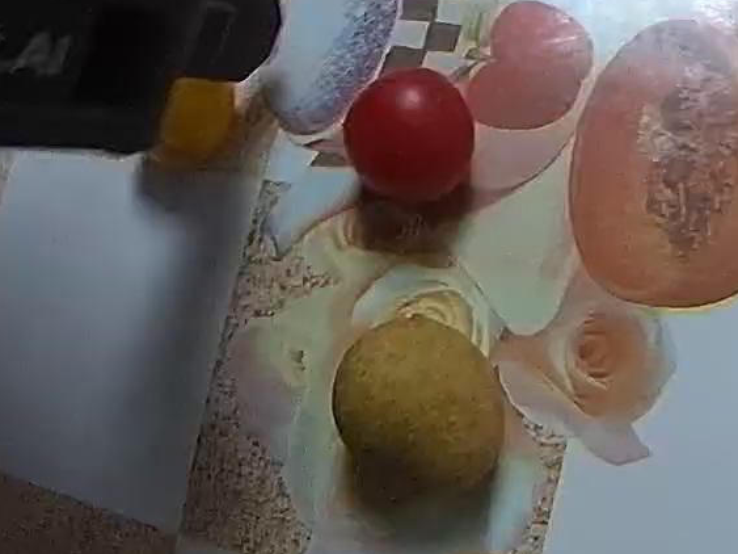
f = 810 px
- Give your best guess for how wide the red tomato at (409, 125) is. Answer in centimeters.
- approximately 2.1 cm
